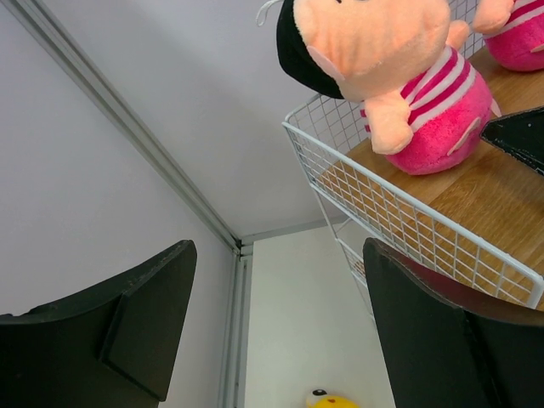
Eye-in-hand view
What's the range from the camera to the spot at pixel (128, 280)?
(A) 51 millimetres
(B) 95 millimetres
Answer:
(B)
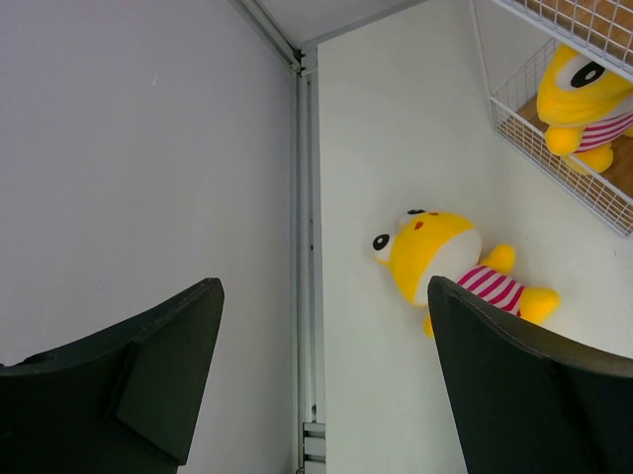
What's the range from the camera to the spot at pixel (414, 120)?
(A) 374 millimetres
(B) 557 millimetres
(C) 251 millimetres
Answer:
(B)
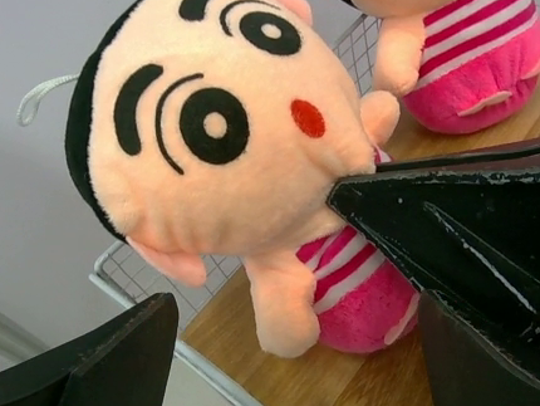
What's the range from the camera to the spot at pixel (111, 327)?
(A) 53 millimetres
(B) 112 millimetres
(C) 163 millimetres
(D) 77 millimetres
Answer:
(B)
